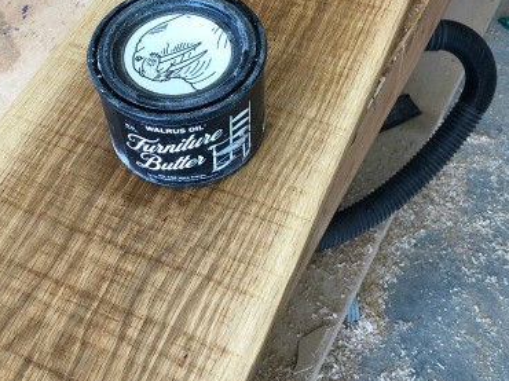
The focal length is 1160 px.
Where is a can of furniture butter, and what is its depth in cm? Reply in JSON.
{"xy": [182, 83], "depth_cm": 61.8}
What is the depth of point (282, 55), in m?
0.702
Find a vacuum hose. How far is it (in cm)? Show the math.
Location: (435, 145)
Endpoints: (322, 249), (487, 46)
Size in the image = √((487 − 322)² + (249 − 46)²) = 262 px
Physical size ≈ 21.6 cm
Depth = focal length × physical size ÷ size in the image = 1160 × 21.6 ÷ 262 = 95.6 cm
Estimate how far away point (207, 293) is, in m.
0.623
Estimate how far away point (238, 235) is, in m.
0.640
